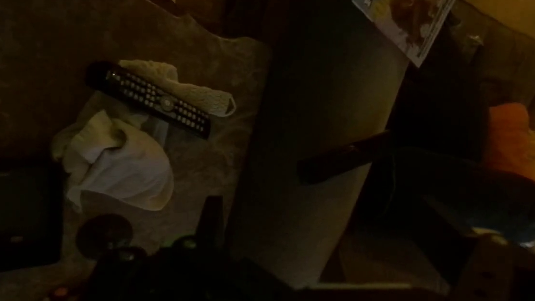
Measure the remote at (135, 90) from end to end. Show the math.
Real size: about 21.5 cm
Edges: (87, 68), (210, 125)
Apparent size = sqrt((210 - 87)^2 + (125 - 68)^2) = 136 px
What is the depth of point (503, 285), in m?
0.088
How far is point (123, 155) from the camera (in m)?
0.528
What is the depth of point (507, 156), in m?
1.350
